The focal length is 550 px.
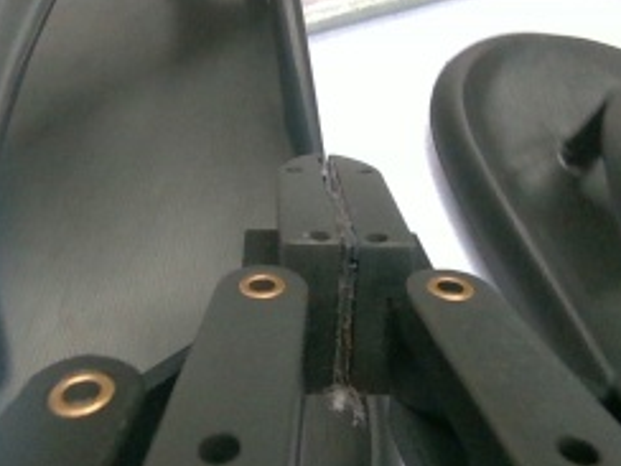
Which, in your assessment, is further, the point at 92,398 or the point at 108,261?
the point at 108,261

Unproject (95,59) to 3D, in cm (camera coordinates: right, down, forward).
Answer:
(-8.0, -6.4, 20.0)

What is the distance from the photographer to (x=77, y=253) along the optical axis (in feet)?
0.547

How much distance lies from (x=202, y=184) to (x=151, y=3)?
0.279 feet

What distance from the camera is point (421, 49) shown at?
232mm

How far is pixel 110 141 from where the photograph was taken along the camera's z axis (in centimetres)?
18.6

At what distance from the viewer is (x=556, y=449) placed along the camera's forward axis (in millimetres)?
52

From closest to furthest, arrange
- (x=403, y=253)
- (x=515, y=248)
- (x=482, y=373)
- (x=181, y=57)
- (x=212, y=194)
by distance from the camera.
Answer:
(x=482, y=373) < (x=403, y=253) < (x=515, y=248) < (x=212, y=194) < (x=181, y=57)

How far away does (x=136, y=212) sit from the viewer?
0.575 ft

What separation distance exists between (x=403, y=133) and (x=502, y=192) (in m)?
0.051

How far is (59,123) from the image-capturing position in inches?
7.36

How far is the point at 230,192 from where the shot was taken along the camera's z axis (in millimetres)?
183

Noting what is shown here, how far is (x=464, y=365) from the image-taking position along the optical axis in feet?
0.206

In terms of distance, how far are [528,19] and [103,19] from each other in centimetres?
18.4

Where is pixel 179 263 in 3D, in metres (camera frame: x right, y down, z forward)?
(-0.041, 0.009, 0.169)

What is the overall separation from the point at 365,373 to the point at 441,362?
0.84 inches

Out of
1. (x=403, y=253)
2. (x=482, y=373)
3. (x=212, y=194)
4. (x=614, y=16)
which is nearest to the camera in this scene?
(x=482, y=373)

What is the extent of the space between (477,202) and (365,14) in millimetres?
109

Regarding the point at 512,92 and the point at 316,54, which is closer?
the point at 512,92

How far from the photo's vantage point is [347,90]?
0.214m

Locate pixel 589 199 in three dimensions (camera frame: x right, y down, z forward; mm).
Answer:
(86, -10, 174)

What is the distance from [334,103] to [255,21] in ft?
0.153

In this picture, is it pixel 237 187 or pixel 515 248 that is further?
pixel 237 187
